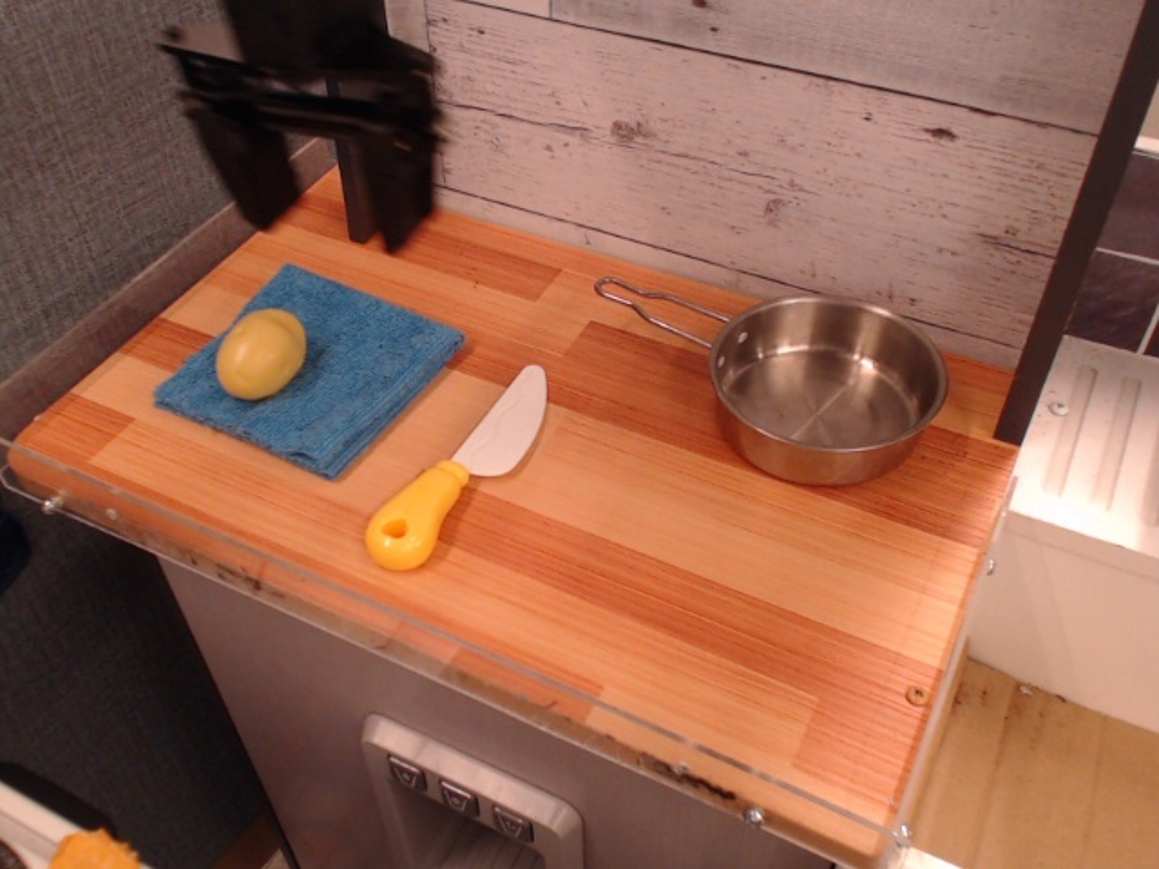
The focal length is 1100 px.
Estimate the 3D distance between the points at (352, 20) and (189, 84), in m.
0.07
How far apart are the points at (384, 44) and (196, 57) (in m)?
0.06
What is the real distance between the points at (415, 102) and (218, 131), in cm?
7.5
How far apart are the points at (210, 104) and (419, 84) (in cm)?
7.8
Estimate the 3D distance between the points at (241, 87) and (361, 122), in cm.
5.3
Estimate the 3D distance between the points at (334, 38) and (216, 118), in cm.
5.1
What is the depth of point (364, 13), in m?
0.36
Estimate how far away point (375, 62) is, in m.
0.34
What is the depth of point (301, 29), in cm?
33.4
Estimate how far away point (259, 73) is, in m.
0.35
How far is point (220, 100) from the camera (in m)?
0.37
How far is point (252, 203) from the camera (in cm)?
39.2
